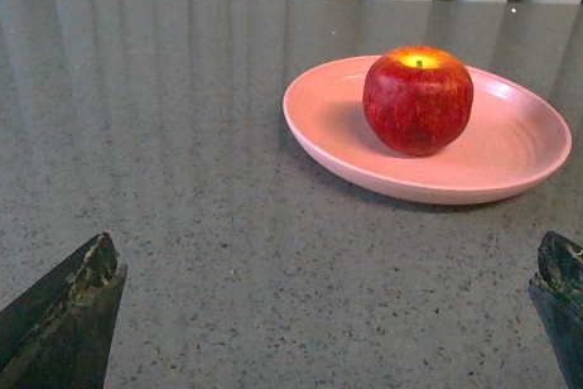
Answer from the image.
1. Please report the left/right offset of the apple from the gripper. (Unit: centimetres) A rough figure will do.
That's 8 cm to the right.
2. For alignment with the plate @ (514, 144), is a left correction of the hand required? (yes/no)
No.
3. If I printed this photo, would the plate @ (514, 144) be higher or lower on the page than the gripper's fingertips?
The plate @ (514, 144) is higher in the photo.
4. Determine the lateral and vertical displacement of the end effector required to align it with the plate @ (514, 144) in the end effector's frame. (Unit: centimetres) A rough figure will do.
You'd move 16 cm to the right and 11 cm down.
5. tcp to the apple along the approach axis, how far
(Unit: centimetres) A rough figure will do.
Estimated 20 cm.
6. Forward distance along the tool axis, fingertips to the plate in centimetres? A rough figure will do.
The plate: 23 cm.
